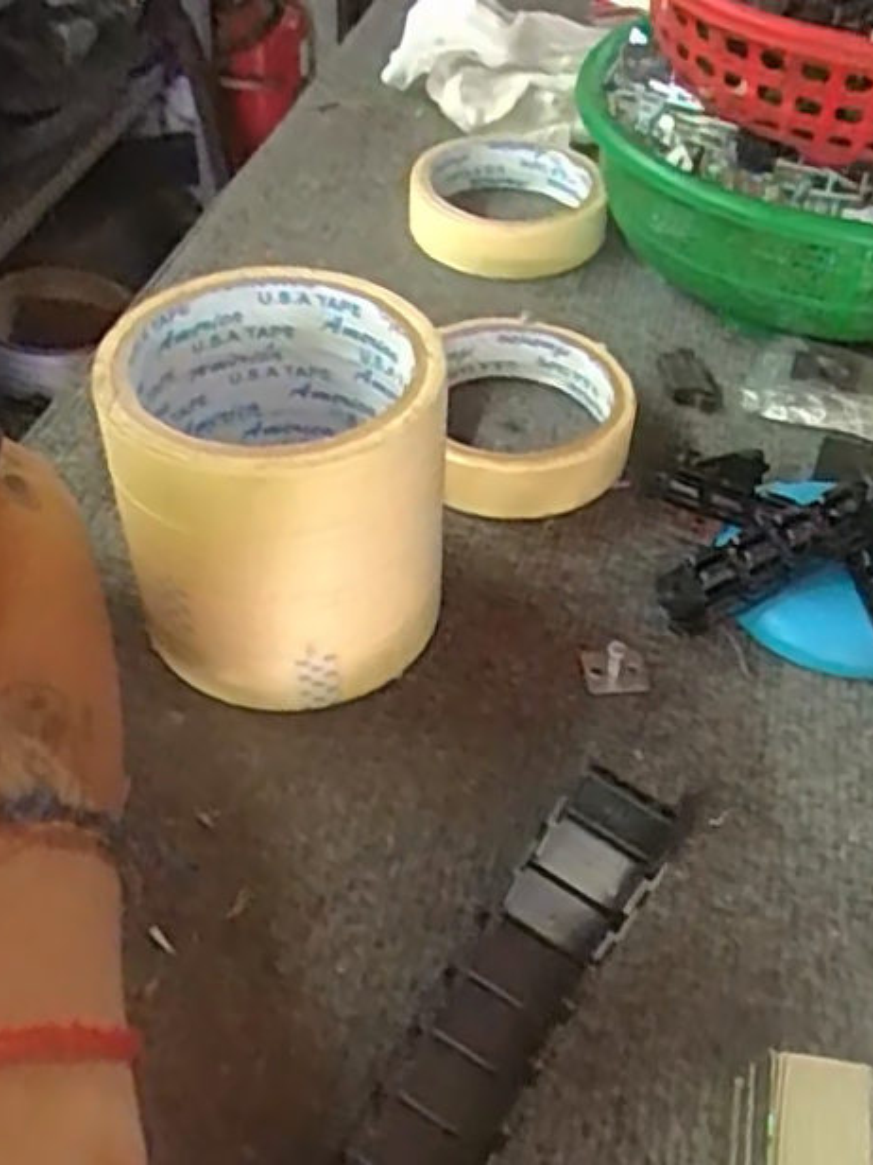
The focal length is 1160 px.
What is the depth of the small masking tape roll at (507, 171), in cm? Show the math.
Endpoints: (407, 208), (606, 208)
Actual size: about 9.4 cm
Apparent size = 606 - 407 = 199 px
Depth = focal length * actual size / apparent size = 1160 * 9.4 / 199 = 54.8 cm
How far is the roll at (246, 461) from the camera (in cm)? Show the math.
Endpoints: (274, 265), (274, 712)
Actual size: about 13.1 cm
Apparent size = 712 - 265 = 447 px
Depth = focal length * actual size / apparent size = 1160 * 13.1 / 447 = 34.0 cm
